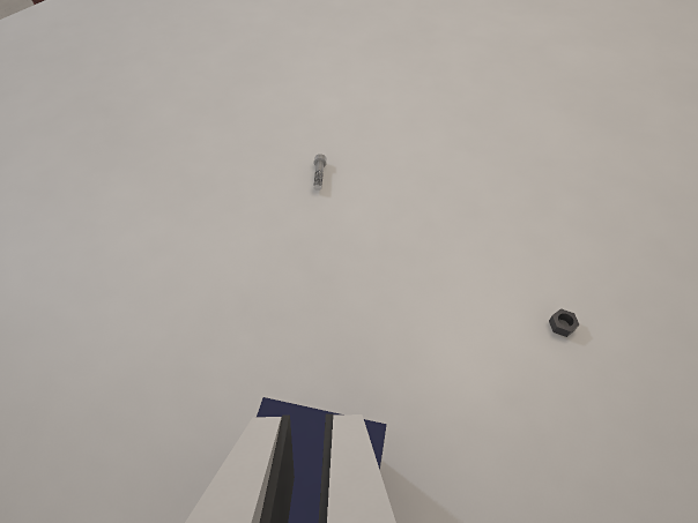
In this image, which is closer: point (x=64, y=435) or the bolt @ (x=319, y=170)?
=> point (x=64, y=435)
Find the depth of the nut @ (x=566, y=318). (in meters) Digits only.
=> 0.273
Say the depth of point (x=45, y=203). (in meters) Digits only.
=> 0.338
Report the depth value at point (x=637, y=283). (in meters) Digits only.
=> 0.290
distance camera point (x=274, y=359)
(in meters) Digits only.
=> 0.263
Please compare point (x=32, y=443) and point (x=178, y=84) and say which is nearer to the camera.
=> point (x=32, y=443)
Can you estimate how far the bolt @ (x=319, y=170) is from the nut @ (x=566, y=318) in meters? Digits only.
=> 0.189
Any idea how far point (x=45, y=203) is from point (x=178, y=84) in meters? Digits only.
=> 0.159
